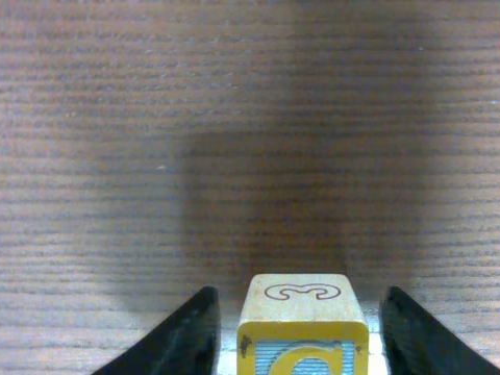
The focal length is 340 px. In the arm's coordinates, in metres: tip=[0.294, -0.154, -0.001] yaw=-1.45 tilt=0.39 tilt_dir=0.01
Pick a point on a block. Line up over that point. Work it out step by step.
Block: pixel (302, 333)
Spot straight below the gripper: (293, 308)
Offset right in the picture ≈ 0.001 m
Offset up in the picture ≈ 0.004 m
Picture right, in the arm's axes = (cos(yaw), sin(yaw)) = (cos(-1.45), sin(-1.45)) = (0.121, -0.993)
Picture up, in the arm's axes = (-sin(yaw), cos(yaw)) = (0.993, 0.121)
Move = offset right × picture right + offset up × picture up = 0.001 × (0.121, -0.993) + 0.004 × (0.993, 0.121) = (0.004, -0.001) m
New position = tip + move = (0.294, -0.154) + (0.004, -0.001) = (0.298, -0.155) m
Length of the move = √(0.004² + (-0.001)²) = 0.004 m
Lined up before moving (within 0.02 m)? 0.004 < 0.02, so yes
